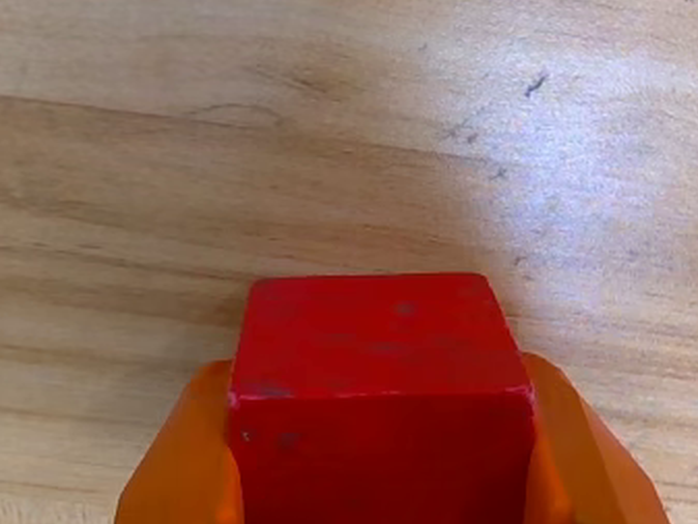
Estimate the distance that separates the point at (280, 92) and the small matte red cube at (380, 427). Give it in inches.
2.2
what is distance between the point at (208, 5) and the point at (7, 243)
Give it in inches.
2.1
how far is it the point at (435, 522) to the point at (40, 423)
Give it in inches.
3.2
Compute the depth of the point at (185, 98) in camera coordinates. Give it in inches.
5.1
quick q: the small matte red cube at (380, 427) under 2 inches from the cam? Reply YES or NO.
NO.
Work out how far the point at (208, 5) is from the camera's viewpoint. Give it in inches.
4.9
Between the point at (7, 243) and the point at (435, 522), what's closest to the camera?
point at (435, 522)
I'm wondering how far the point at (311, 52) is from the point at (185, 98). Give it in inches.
0.8
